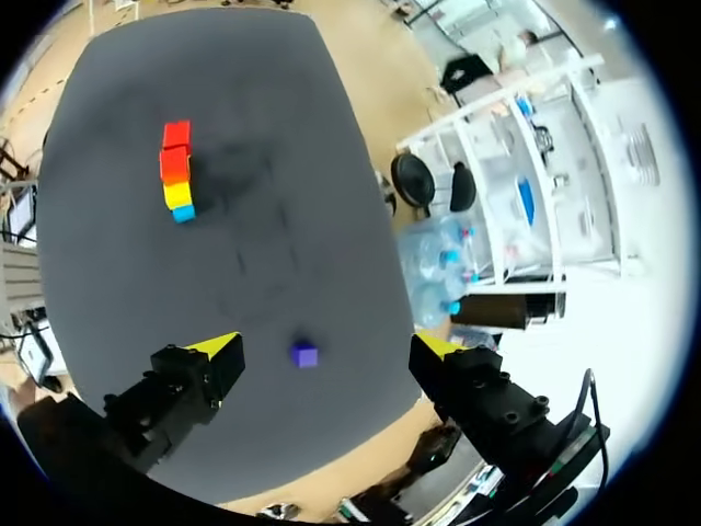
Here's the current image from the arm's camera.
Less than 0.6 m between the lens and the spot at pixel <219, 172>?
Yes
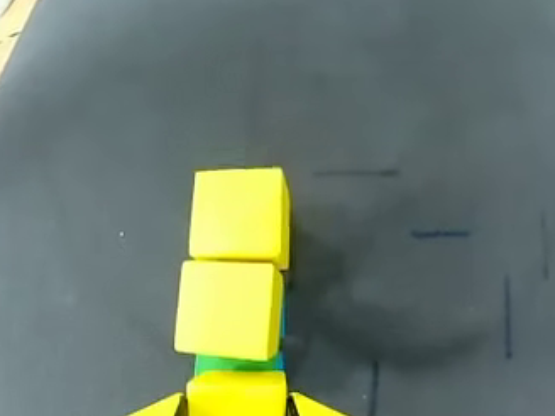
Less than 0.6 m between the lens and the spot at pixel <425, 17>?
Yes
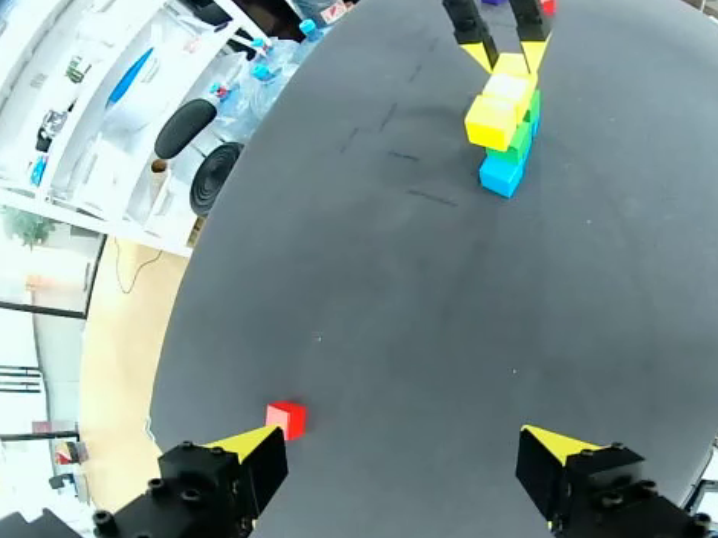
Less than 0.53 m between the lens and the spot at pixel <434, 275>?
Yes
